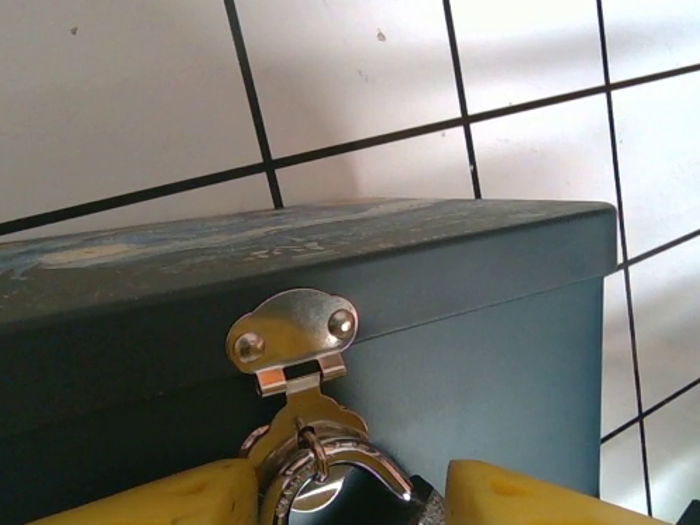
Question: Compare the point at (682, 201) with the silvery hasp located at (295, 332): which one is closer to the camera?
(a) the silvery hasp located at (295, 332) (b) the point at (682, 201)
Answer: (a) the silvery hasp located at (295, 332)

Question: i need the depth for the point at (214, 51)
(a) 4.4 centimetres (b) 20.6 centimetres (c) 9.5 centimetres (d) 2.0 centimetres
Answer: (b) 20.6 centimetres

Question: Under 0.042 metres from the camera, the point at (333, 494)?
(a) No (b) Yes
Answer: (a) No

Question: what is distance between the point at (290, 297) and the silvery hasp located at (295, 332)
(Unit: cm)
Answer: 0.6 centimetres

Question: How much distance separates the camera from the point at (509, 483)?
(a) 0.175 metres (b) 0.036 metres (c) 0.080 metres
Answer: (c) 0.080 metres

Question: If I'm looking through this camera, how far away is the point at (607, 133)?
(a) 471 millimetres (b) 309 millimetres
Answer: (b) 309 millimetres

